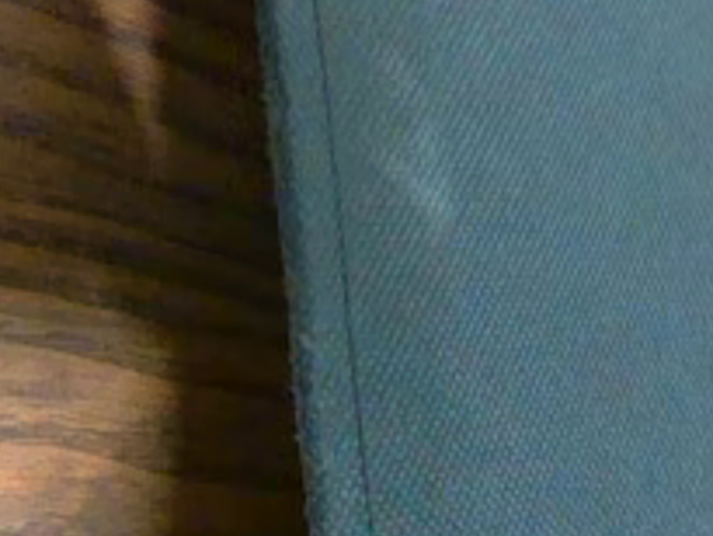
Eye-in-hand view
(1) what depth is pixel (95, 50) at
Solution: Approximately 106 millimetres.
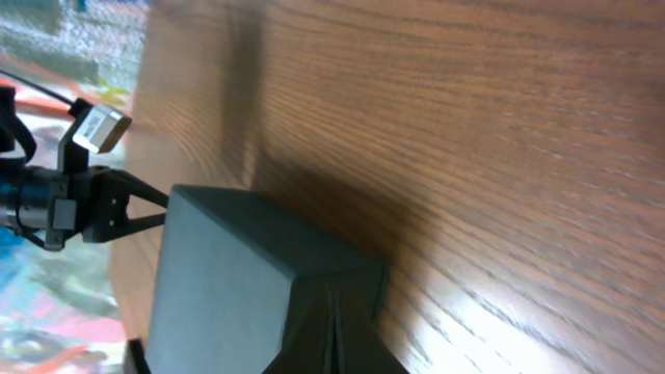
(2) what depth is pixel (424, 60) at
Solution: Approximately 220 millimetres.
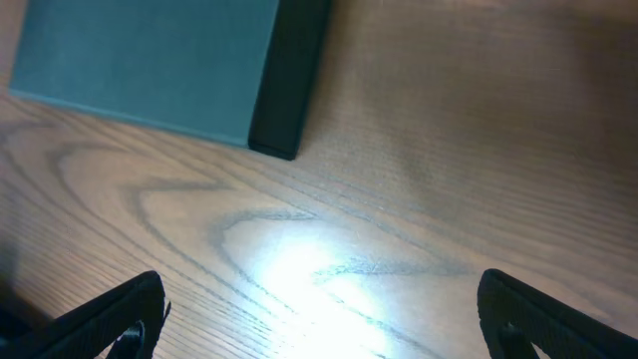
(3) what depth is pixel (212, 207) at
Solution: Approximately 278 millimetres.
